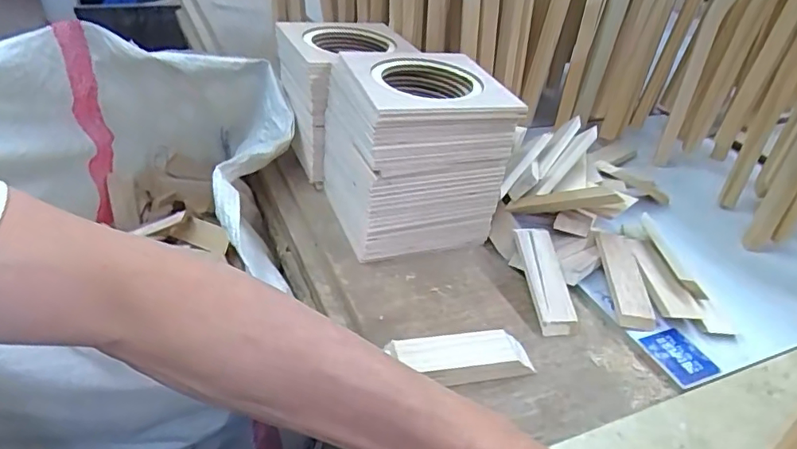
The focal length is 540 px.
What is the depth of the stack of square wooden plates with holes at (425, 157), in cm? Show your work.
Opposite edges: (425, 53), (425, 251)
Physical span ≈ 17.9 cm
Apparent span = 251 − 53 = 198 px
Depth = focal length × physical span / apparent span = 540 × 17.9 / 198 = 48.8 cm
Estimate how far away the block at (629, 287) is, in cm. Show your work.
Opposite edges: (614, 233), (639, 330)
Physical span ≈ 8.2 cm
Apparent span = √((639 − 614)² + (330 − 233)²) = 100 px
Depth = focal length × physical span / apparent span = 540 × 8.2 / 100 = 44.3 cm
